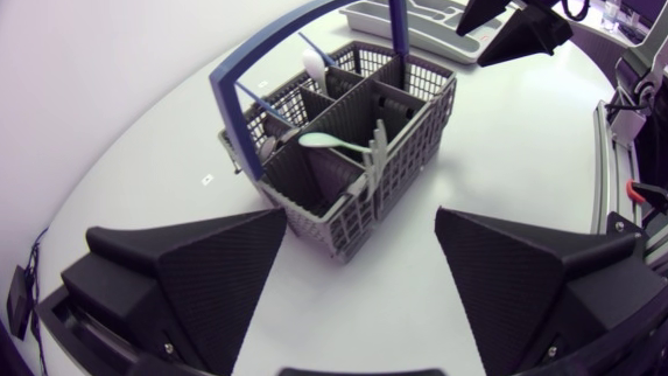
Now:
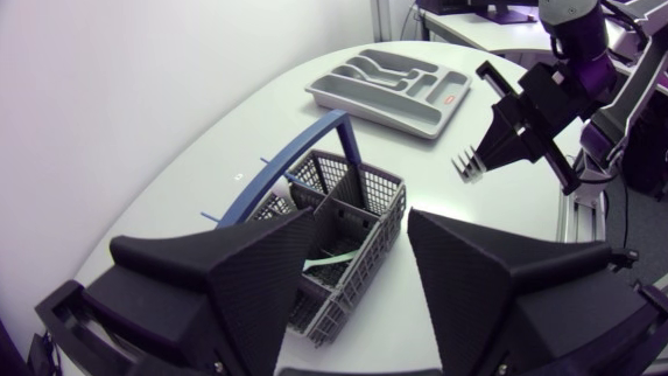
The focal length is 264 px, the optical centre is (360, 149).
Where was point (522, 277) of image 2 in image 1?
on the gripper
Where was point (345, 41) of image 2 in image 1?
out of view
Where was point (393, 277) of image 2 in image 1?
[436, 183]
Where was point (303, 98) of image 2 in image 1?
[336, 23]
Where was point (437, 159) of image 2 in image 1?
[477, 82]
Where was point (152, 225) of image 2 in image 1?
[158, 136]
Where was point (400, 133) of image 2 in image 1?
[437, 57]
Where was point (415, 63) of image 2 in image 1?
[451, 4]
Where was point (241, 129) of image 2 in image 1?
hidden
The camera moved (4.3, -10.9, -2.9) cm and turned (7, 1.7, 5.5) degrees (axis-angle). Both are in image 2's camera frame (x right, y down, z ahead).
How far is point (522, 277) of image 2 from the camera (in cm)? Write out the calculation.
Match in image 1: it moves with the camera, so can't triangulate
Depth by eye ≈ 3.8 cm
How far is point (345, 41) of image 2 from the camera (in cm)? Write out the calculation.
Match in image 1: out of view, so can't triangulate
Depth by eye ≈ 116.6 cm
